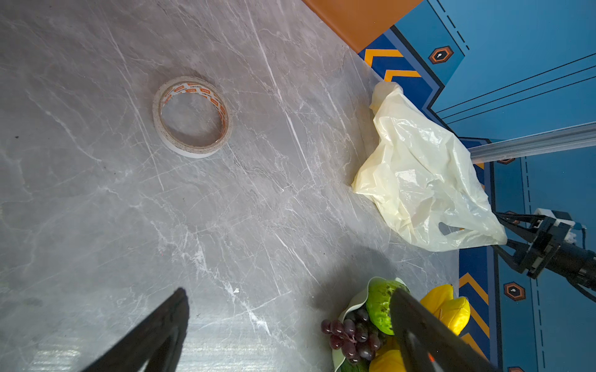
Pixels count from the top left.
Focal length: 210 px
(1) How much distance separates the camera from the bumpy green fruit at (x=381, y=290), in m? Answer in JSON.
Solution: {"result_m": 0.318}
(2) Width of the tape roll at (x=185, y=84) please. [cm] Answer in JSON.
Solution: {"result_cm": 9.0}
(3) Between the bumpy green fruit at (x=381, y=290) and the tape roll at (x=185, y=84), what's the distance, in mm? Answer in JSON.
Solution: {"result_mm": 386}
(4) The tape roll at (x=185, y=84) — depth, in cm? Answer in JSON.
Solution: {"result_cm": 26.4}
